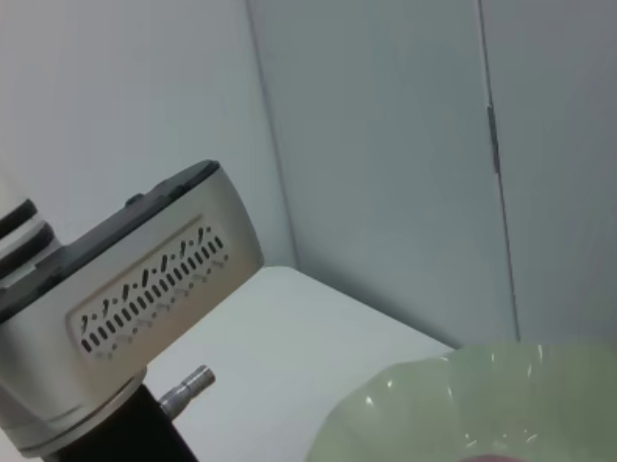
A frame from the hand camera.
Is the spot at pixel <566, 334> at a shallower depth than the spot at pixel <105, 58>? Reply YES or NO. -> YES
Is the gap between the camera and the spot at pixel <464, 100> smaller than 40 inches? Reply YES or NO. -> YES
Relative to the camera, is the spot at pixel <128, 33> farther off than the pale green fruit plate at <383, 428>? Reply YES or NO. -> YES
